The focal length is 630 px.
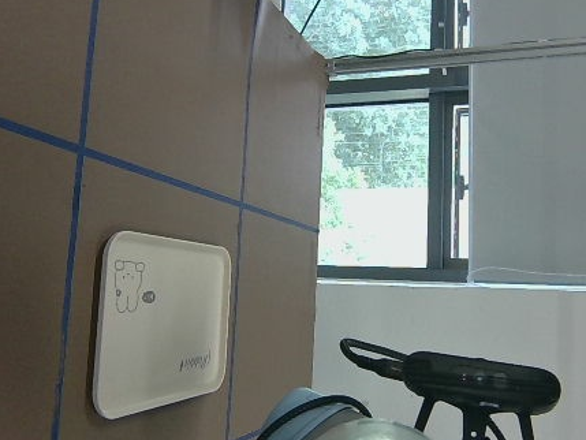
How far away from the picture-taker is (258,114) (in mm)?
1144

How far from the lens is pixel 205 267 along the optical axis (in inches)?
38.11

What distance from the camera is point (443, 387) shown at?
1.202ft

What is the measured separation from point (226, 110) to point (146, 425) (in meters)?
0.493

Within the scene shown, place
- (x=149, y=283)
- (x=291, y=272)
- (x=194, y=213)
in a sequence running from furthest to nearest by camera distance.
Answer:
(x=291, y=272), (x=194, y=213), (x=149, y=283)

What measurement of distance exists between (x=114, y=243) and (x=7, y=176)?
170 mm

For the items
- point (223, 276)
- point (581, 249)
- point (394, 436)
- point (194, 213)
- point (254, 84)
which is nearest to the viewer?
point (394, 436)

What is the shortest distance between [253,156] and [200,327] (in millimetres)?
329

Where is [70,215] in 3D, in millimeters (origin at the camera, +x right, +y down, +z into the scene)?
(-242, -5, 705)

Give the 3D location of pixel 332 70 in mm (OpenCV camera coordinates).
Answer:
(93, -349, 1477)

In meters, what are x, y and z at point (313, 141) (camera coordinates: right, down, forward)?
(0.046, -0.174, 1.405)

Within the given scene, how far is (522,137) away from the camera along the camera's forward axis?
7.703ft

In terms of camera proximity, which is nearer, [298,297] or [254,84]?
[254,84]

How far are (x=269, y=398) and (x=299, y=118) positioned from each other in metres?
0.570

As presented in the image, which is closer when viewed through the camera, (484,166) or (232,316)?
(232,316)

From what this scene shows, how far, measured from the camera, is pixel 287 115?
1.272 m

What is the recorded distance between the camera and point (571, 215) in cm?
225.2

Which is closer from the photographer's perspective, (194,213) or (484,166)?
(194,213)

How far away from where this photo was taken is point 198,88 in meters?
0.953

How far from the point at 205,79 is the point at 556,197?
1712mm

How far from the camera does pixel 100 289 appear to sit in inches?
29.50

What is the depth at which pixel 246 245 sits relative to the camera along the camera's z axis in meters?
1.101

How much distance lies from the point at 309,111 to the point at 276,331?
48.4cm
